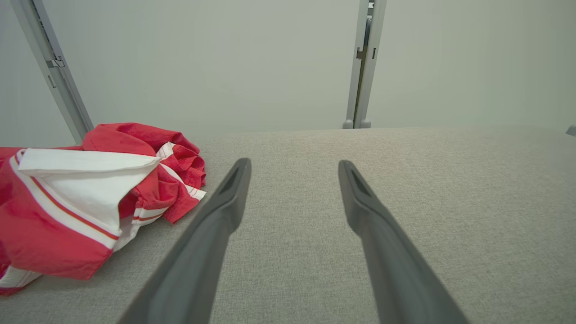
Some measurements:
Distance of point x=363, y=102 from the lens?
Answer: ~83.8 cm
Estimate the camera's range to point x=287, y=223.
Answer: ~25.3 cm
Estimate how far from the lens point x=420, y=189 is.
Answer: ~29.6 cm
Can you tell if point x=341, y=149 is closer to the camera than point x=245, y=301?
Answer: no
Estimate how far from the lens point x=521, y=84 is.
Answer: ~80.9 cm
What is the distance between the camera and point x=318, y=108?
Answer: ~83.6 cm
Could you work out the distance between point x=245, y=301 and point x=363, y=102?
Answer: ~79.8 cm
